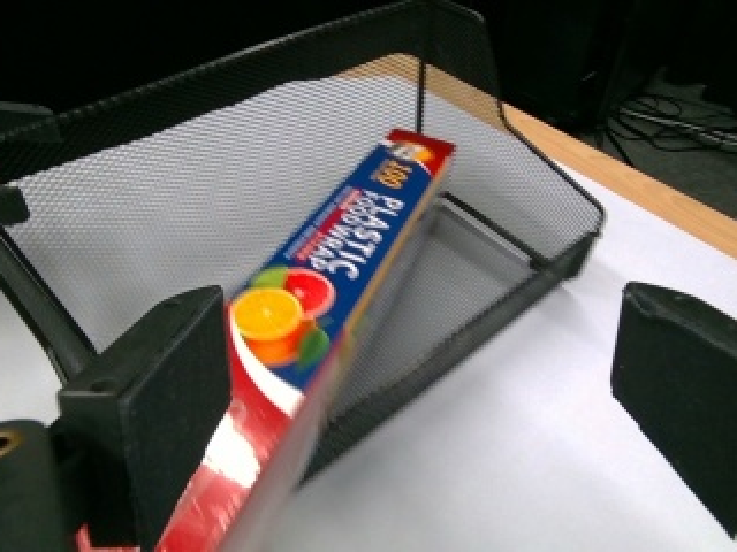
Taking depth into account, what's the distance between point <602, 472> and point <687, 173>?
~159.2 cm

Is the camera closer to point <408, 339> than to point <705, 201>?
yes

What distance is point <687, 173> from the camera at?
~153.8 cm

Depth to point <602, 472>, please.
~27.6 cm

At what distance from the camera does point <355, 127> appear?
~37.3 cm

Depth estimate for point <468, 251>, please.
~39.4 cm

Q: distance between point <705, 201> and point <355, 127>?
~147.5 cm

